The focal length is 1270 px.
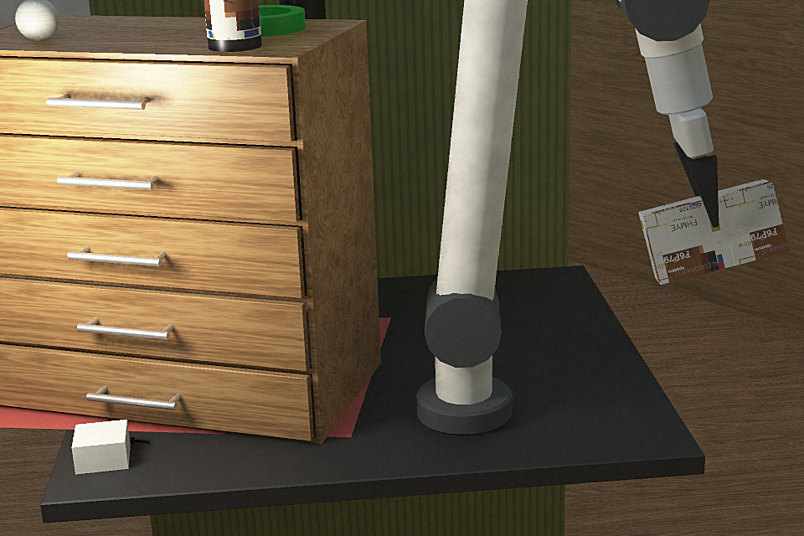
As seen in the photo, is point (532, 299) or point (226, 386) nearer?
point (226, 386)

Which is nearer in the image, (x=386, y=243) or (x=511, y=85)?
(x=511, y=85)

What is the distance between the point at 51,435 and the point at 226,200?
2.277 m

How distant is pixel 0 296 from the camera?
1.772m

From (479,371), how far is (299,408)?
249 millimetres

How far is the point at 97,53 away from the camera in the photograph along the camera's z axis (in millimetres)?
1608

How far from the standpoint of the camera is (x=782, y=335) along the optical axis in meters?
4.162

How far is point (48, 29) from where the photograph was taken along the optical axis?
1683 mm

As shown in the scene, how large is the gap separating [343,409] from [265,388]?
0.477 ft

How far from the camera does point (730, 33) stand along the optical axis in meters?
4.101

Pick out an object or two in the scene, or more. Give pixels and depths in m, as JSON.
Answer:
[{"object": "ball", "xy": [37, 19], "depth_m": 1.670}]

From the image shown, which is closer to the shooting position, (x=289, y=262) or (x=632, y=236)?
(x=289, y=262)

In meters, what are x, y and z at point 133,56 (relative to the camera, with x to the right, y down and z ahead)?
(-0.338, -0.266, 1.595)

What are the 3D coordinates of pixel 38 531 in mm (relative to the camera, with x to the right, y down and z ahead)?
(-914, 663, 3190)

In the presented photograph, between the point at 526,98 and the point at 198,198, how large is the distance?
3.100 feet

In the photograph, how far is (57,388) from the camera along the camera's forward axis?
179.9 centimetres

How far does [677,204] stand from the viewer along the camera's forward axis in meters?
1.671

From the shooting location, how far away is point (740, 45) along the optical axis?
160.87 inches
